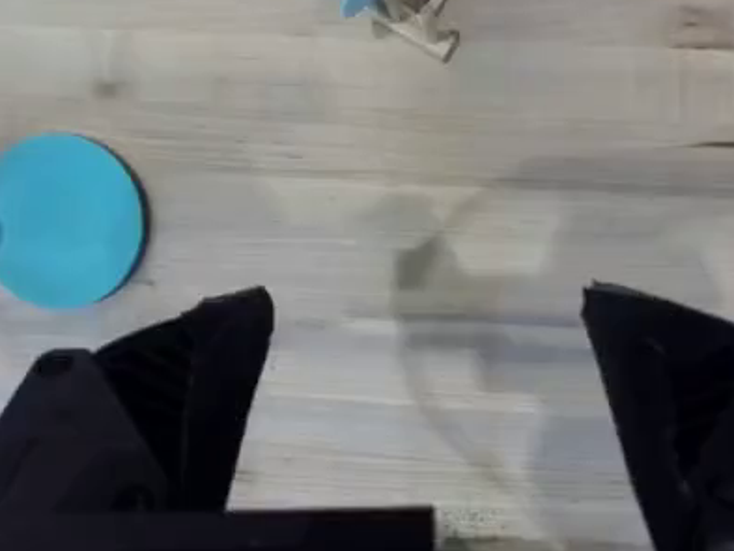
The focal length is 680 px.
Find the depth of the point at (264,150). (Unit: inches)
17.7

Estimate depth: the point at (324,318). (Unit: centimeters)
45.4

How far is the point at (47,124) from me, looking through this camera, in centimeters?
47.0

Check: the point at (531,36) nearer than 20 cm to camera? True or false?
False

